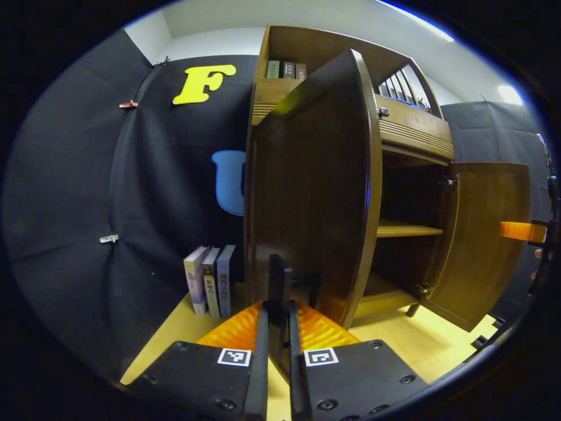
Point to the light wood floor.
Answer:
(430, 345)

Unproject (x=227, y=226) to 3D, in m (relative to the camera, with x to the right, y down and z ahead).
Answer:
(-0.236, 0.081, 0.807)

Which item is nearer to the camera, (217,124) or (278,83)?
(278,83)

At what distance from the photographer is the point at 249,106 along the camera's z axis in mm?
744

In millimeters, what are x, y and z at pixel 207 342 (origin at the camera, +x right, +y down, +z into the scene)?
(-37, 77, 68)

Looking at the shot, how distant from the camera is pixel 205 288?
0.54 metres

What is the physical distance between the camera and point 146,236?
0.72m

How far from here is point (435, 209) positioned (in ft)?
1.44

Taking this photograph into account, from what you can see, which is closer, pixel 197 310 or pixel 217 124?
pixel 197 310

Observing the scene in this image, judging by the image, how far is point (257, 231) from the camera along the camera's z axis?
33.9cm

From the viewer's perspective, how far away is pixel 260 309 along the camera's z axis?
0.371ft

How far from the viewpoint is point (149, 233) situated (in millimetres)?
730

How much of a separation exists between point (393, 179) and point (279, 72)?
0.68 metres

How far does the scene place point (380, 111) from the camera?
12.78 inches

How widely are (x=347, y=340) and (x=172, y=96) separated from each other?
109.3 cm

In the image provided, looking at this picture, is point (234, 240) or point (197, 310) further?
point (234, 240)

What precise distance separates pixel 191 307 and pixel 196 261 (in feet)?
0.82

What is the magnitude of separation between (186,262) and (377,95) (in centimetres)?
74.6
